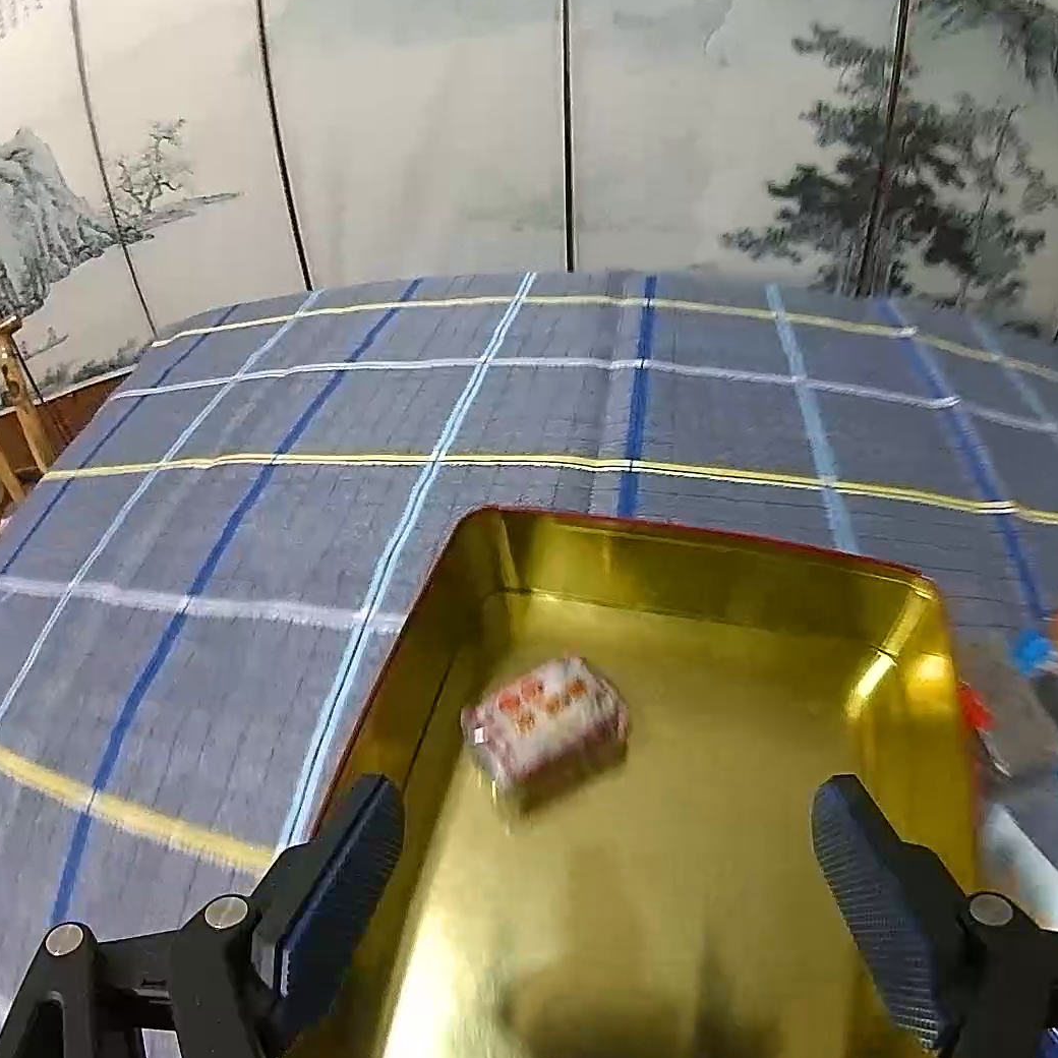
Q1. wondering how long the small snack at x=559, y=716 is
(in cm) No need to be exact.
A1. 5 centimeters

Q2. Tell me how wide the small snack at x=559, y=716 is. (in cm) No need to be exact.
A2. 3 centimeters

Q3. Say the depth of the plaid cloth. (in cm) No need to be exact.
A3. 22 centimeters

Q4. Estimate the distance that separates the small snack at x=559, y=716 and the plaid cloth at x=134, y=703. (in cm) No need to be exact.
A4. 20 centimeters

